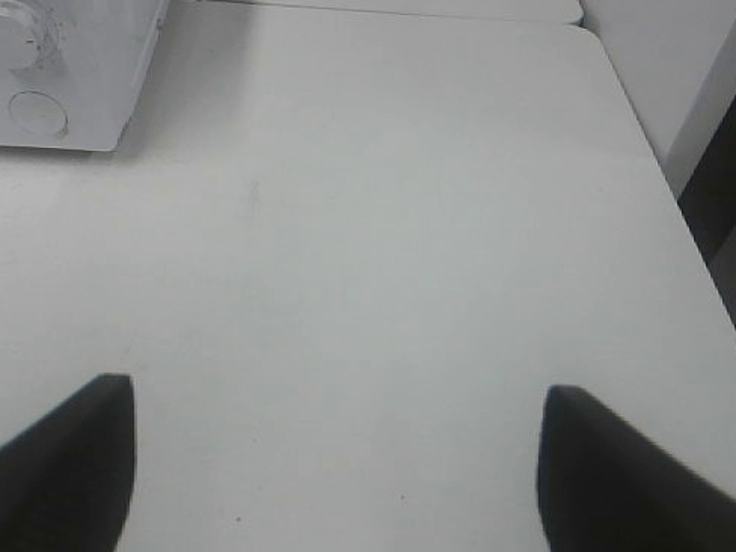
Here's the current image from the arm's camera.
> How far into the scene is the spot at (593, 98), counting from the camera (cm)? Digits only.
62.8
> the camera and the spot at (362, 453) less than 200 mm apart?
no
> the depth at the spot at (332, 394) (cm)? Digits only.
41.4
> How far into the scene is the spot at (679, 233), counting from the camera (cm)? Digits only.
52.9
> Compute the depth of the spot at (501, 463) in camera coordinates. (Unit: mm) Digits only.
397
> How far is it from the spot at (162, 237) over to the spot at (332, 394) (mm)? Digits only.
158
